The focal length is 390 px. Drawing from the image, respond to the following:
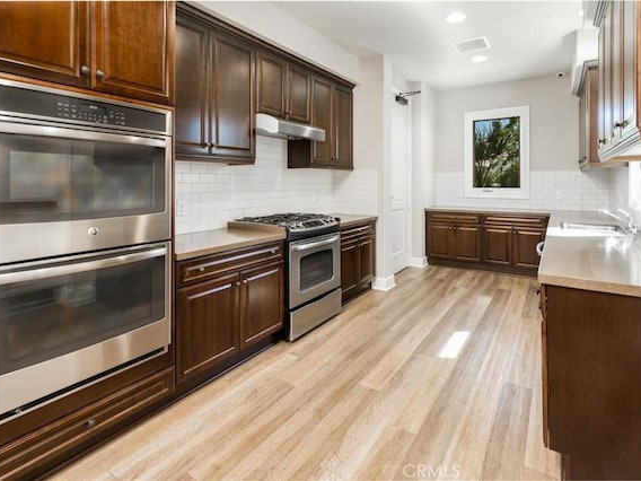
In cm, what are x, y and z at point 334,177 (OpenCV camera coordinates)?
(18, -81, 501)

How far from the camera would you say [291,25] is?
3.57 meters

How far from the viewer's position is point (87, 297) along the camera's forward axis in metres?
1.83

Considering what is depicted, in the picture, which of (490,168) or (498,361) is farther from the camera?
(490,168)

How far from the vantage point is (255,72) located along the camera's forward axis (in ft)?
10.8

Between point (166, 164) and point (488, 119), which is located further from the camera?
point (488, 119)

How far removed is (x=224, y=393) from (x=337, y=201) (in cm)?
303

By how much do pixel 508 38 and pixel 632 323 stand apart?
3735 mm

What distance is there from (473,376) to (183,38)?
303cm

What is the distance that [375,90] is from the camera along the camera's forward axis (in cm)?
466

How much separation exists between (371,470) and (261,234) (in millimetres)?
1839

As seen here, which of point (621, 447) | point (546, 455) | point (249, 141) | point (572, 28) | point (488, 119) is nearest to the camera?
point (621, 447)

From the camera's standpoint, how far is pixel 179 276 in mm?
2276

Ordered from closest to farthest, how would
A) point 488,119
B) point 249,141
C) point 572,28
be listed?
point 249,141 < point 572,28 < point 488,119

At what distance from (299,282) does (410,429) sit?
154 centimetres

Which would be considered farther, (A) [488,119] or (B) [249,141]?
(A) [488,119]

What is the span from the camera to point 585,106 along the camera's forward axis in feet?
13.6

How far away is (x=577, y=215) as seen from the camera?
4691 millimetres

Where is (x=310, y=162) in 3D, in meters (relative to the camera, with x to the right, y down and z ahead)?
(-0.10, -0.81, 4.05)

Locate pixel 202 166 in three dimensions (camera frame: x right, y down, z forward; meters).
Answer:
(-0.97, -0.61, 3.24)

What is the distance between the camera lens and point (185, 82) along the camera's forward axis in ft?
8.81

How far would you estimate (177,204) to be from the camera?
303 centimetres

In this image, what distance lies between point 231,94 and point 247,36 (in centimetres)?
53
